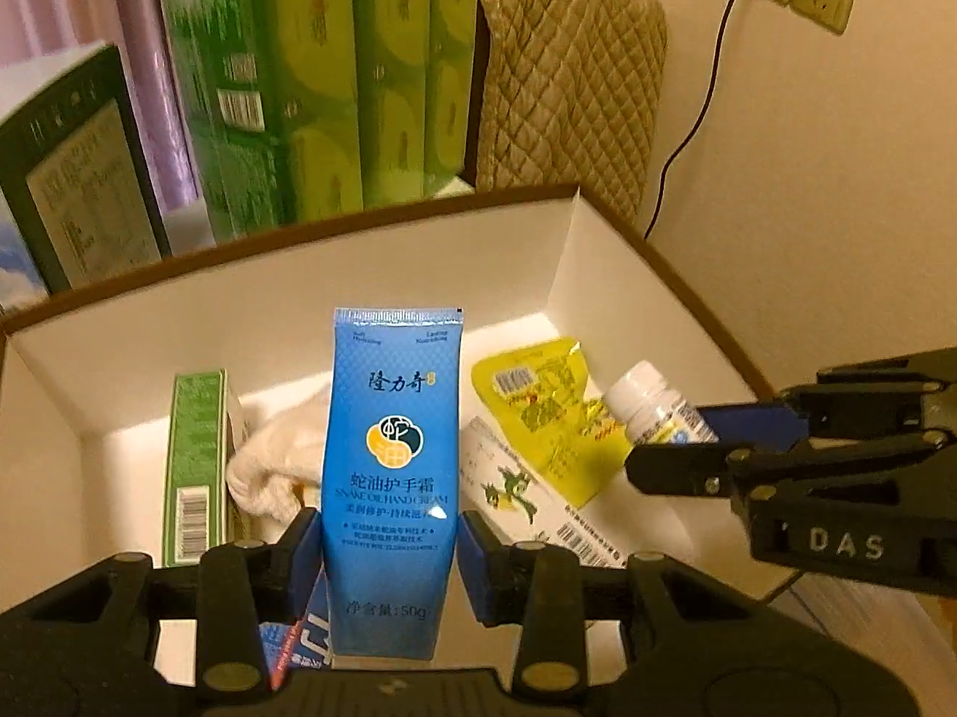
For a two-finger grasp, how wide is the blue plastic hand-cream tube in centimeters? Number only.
3.4
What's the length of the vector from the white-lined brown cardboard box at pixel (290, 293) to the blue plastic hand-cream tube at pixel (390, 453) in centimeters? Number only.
16.7
